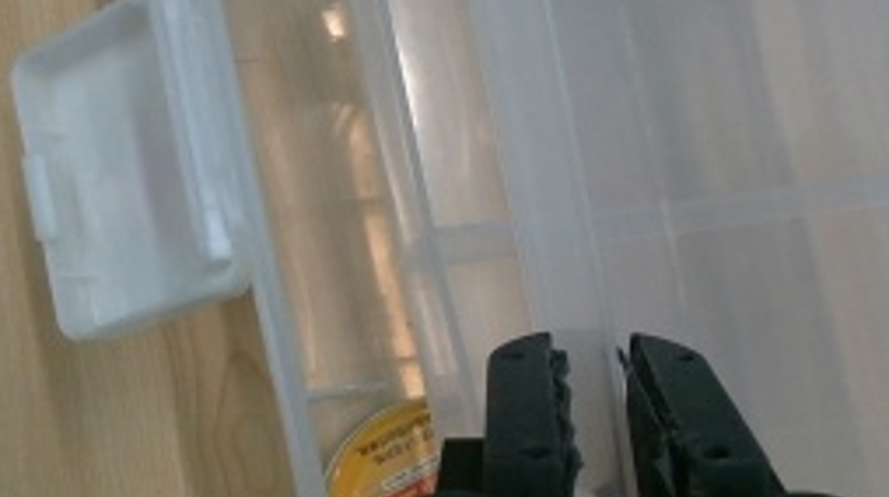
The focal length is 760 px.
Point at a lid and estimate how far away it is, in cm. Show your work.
Position in the image: (124, 103)
Edge pixels: (103, 7), (168, 312)
Size in the image = √((168 - 103)² + (312 - 7)²) = 312 px
Real size ≈ 6.9 cm
Depth = focal length × real size / size in the image = 760 × 6.9 / 312 = 16.8 cm
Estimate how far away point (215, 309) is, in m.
0.234
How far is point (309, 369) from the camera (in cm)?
24.2
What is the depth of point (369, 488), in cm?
21.5
